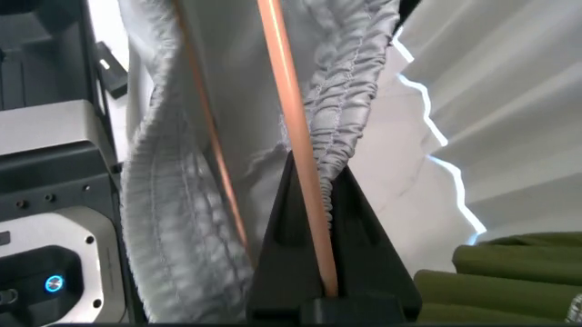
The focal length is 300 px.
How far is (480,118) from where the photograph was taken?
3.762 ft

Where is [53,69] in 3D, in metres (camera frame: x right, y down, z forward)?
(-0.272, -0.107, 0.334)

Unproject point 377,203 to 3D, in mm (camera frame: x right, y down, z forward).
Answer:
(359, 163, 1185)

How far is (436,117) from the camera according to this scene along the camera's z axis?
4.386ft

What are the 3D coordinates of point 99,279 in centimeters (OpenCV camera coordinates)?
(-18.6, 11.5, 28.5)

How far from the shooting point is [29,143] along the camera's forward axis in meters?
0.30

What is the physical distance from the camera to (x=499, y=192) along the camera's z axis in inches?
42.65

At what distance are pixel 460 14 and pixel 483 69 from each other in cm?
22.1

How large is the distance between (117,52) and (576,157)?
1.59 metres

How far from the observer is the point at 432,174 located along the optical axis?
1274 millimetres

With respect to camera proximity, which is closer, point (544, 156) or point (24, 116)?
point (24, 116)

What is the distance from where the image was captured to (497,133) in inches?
41.43

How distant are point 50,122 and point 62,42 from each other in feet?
0.35

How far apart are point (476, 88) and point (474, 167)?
0.32 m

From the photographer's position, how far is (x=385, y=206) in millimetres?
1184

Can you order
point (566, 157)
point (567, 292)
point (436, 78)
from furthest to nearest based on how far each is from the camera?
point (436, 78), point (566, 157), point (567, 292)

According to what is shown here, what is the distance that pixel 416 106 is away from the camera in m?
1.38

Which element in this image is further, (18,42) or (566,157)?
(566,157)

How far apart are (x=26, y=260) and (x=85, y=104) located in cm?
16.9

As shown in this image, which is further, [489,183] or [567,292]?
[489,183]

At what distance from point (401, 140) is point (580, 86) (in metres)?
0.60

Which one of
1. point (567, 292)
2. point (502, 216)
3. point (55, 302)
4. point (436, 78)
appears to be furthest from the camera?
point (436, 78)

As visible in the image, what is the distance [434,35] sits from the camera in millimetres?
1223
